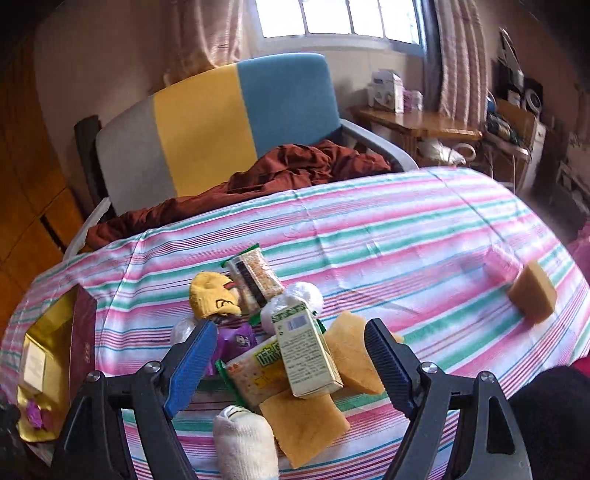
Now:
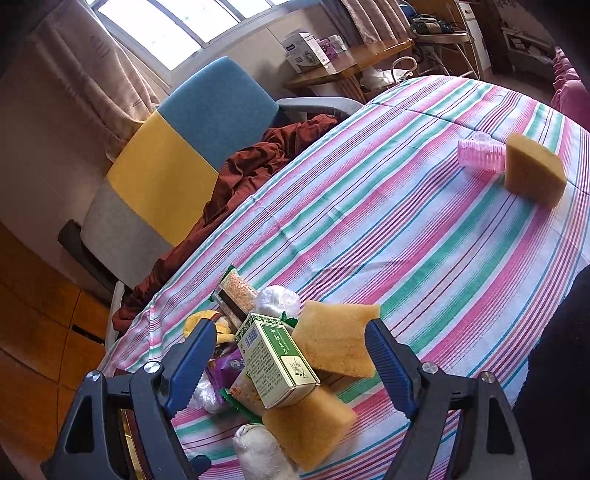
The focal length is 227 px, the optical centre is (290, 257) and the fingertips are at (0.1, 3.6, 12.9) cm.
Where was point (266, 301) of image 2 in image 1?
[298, 294]
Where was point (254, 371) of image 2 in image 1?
[290, 356]
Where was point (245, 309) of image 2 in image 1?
[265, 291]
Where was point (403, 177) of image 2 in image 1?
[436, 248]
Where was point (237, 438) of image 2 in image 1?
[224, 417]
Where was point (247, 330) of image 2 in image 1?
[293, 314]
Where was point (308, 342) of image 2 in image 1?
[339, 347]
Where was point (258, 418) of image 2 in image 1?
[245, 402]
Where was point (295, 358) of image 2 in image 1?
[329, 356]
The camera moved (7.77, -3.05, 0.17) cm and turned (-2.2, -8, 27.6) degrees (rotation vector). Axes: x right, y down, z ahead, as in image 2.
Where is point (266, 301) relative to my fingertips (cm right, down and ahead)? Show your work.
Match in image 1: (298, 294)
Lens distortion: small
Without the rotation = (298, 294) rotated by (2.2, 8, -27.6) degrees = (343, 270)
Parallax in x = 343 - 266 = 77 px
Pixels from centre = 343 - 290 = 53 px
Depth = (focal length × move right - pixels from centre × move ahead) / parallax = (227 × 7.77 - 53 × 0.17) / 77 = (1763.79 - 9.01) / 77 = 1754.78 / 77 = 22.8 cm
Right of the camera = (x - centre x) × depth / focal length = (266 - 290) × 22.8 / 227 = -2.4 cm
Down from the camera = (y - centre y) × depth / focal length = (301 - 257) × 22.8 / 227 = 4.4 cm
Offset = (right, down, depth) - fingertips = (-2.4, 4.4, 22.8) - (0.1, 3.6, 12.9) = (-2.5, 0.8, 9.9) cm
If I closed now, would that point be between the fingertips? no
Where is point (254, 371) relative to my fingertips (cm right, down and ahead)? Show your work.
Match in image 1: (290, 356)
Lens distortion: large, but it mostly cancels out here
Without the rotation = (290, 356) rotated by (2.2, 8, -27.6) degrees = (365, 329)
Parallax in x = 365 - 254 = 111 px
Pixels from centre = 365 - 290 = 75 px
Depth = (focal length × move right - pixels from centre × move ahead) / parallax = (227 × 7.77 - 75 × 0.17) / 111 = (1763.79 - 12.75) / 111 = 1751.04 / 111 = 15.8 cm
Right of the camera ≈ -2.8 cm
Down from the camera ≈ 8.8 cm
Offset = (right, down, depth) - fingertips = (-2.8, 8.8, 15.8) - (0.1, 3.6, 12.9) = (-2.9, 5.2, 2.9) cm
If I closed now, would that point be between the fingertips? no
